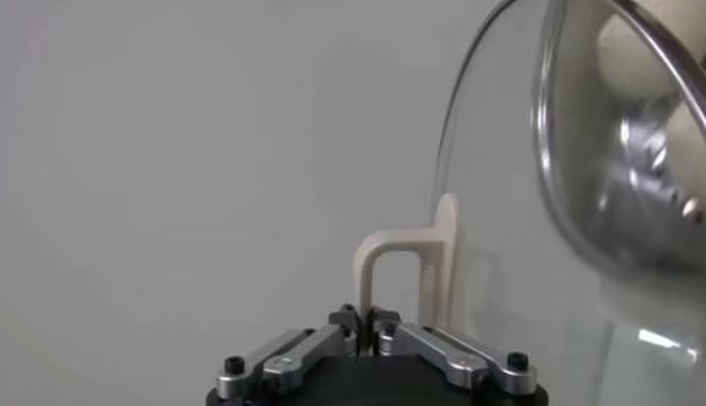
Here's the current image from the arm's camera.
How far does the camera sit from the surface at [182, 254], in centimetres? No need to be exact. 54
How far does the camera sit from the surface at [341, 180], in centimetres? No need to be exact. 53
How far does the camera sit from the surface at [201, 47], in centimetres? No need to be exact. 51
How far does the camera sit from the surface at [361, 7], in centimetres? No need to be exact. 50
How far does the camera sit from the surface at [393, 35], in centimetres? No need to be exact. 51
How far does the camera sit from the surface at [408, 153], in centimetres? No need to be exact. 53
